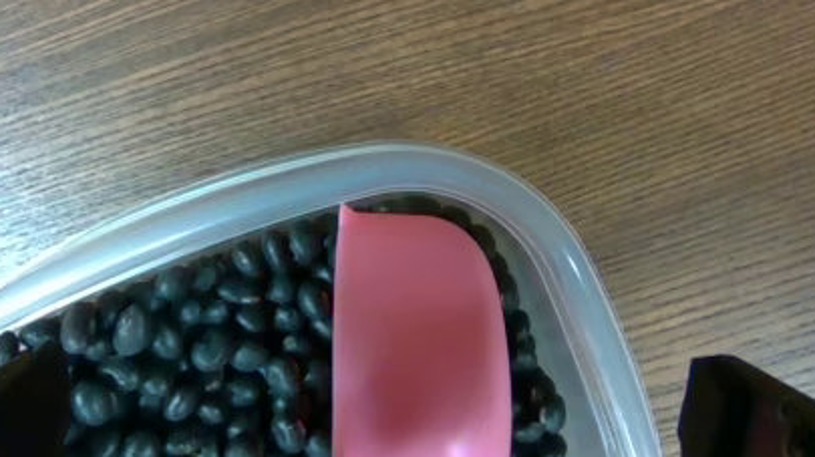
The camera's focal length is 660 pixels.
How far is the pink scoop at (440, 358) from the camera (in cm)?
13.5
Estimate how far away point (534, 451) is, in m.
0.162
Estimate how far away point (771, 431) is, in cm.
7.7
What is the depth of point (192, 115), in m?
0.212
